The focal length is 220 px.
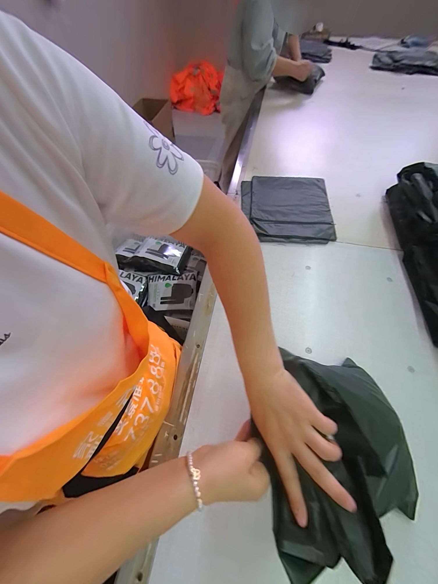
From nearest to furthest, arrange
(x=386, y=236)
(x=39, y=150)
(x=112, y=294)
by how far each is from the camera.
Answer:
(x=39, y=150)
(x=112, y=294)
(x=386, y=236)

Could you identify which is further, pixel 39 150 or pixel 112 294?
pixel 112 294

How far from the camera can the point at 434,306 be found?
1.743ft

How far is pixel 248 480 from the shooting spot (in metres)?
0.24

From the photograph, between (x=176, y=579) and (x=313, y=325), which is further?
(x=313, y=325)

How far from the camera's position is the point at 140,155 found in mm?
193

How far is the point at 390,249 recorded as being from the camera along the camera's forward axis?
67.7 cm

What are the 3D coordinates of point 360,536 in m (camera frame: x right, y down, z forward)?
(0.139, 0.242, 0.221)

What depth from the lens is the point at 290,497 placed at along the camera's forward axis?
0.25 metres

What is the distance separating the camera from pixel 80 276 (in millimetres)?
187

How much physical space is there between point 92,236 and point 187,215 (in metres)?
0.09

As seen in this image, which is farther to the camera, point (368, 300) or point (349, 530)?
point (368, 300)

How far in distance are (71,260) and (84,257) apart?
14mm

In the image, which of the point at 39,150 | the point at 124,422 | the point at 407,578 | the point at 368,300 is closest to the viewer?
the point at 39,150

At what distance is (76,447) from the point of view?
215mm

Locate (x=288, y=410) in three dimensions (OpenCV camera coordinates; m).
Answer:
(0.082, 0.139, 0.262)

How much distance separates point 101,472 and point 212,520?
0.21 m

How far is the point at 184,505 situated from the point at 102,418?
12.0cm

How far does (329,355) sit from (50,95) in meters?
0.58

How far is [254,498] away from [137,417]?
0.18 meters

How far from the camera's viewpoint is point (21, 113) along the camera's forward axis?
13.7 centimetres

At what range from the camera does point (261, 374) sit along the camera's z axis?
0.29 meters

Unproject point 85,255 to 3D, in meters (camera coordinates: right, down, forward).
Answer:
(-0.116, -0.032, 0.196)
